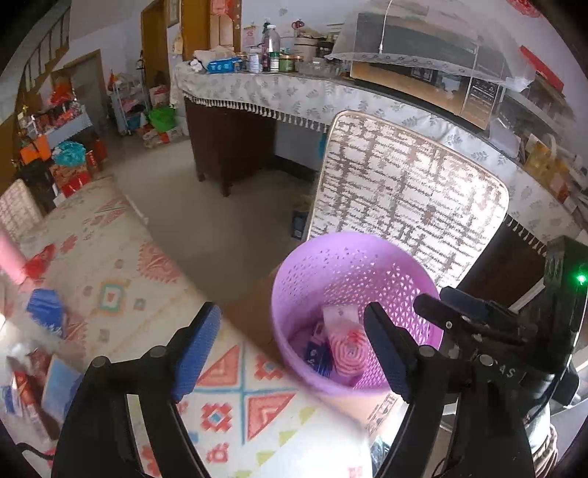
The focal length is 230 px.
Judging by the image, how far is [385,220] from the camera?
0.462 meters

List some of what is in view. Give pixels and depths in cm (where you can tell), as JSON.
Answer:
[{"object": "blue box", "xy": [317, 355], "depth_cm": 33.3}, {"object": "patterned upright cushion", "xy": [404, 191], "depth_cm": 40.3}, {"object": "blue packet", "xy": [46, 307]}, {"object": "cloth-covered counter", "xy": [294, 96], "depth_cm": 74.2}, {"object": "red-and-white ringed box", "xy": [349, 350], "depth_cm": 32.2}, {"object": "purple perforated trash basket", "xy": [294, 279], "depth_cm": 31.6}]

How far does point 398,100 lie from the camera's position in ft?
1.799

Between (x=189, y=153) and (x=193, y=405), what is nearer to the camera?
(x=193, y=405)

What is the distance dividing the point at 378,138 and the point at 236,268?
1.000 metres

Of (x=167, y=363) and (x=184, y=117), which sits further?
(x=184, y=117)

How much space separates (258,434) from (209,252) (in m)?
1.207

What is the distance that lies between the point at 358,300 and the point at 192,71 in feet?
5.213

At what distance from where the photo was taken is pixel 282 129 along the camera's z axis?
61.44 inches

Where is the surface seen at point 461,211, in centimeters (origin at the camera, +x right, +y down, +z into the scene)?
(32.6, -6.5, 34.4)

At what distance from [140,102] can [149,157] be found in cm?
156.1

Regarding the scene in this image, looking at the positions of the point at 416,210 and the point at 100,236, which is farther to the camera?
the point at 416,210

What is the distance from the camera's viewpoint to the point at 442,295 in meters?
0.200

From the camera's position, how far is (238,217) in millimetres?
1451

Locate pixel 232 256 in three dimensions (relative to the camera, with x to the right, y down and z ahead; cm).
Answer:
(-34.2, 6.3, 125.3)

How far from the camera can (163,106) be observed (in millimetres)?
2216

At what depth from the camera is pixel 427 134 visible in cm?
53.4

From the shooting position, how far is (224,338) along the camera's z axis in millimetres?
219
